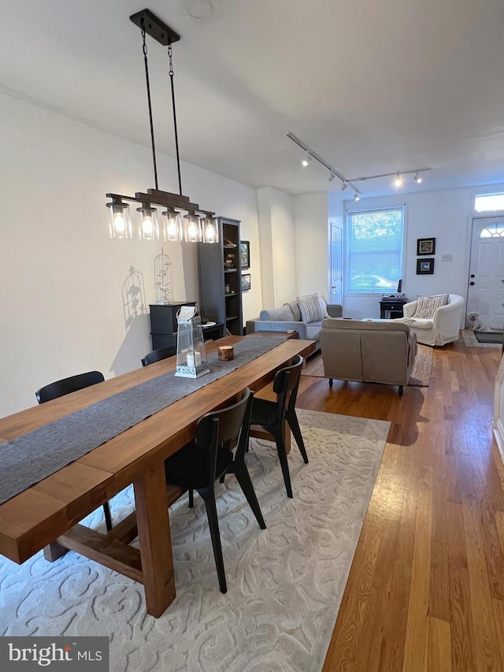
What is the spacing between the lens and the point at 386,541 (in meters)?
1.87

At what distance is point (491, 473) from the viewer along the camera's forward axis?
2426mm

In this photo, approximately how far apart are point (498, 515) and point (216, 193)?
4659 millimetres

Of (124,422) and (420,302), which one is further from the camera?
(420,302)

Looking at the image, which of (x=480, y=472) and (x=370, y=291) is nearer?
(x=480, y=472)

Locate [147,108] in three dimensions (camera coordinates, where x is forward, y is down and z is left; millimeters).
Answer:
(2930, -1866, 855)

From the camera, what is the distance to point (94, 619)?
1.50 meters

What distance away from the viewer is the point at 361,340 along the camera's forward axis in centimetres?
380

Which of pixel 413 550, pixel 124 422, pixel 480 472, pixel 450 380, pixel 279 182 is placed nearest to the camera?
pixel 124 422

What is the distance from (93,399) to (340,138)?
3.60m

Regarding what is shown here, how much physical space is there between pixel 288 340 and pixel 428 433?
142 centimetres

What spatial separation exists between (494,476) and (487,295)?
568cm

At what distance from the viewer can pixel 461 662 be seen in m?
1.30

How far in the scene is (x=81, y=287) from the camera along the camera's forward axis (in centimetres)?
321

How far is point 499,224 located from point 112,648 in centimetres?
810

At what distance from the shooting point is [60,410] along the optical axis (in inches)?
66.4

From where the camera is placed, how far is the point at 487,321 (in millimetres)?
7008

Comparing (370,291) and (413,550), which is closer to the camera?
(413,550)

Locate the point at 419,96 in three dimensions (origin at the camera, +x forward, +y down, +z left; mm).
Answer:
(2895, -1939, -1355)

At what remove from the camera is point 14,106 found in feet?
8.64

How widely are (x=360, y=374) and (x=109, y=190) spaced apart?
3191 mm

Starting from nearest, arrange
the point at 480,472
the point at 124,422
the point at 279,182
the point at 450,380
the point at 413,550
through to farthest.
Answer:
the point at 124,422 < the point at 413,550 < the point at 480,472 < the point at 450,380 < the point at 279,182

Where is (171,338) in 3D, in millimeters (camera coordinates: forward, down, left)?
(3793, 25, 857)
